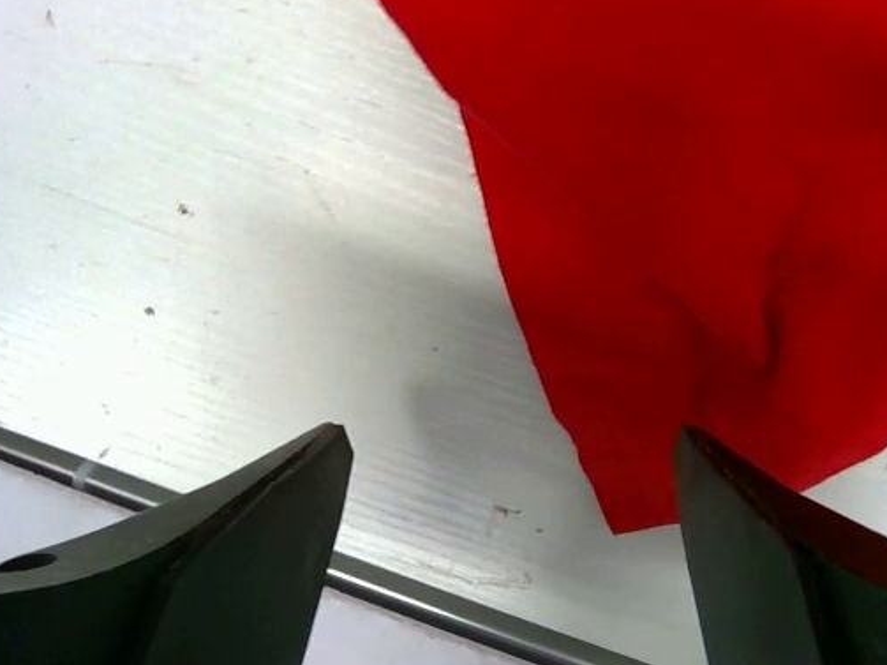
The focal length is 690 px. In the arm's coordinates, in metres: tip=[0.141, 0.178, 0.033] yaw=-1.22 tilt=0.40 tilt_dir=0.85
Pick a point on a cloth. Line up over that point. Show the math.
Cloth: pixel (792, 164)
Spot straight below the gripper: (533, 384)
Error right in the image: about 0.050 m
Error up in the image: about 0.057 m
Image right, in the arm's axes = (cos(yaw), sin(yaw)) = (cos(-1.22), sin(-1.22)) = (0.344, -0.939)
Image up, in the arm's axes = (-sin(yaw), cos(yaw)) = (0.939, 0.344)
Move = error right * image right + error up * image up = 0.050 * (0.344, -0.939) + 0.057 * (0.939, 0.344) = (0.071, -0.027) m
Goal = tip + move = (0.141, 0.178) + (0.071, -0.027) = (0.212, 0.151) m
Distance to move = sqrt(0.071^2 + (-0.027)^2) = 0.076 m
Lined up to begin with (within 0.02 m)? 0.076 >= 0.02, so no
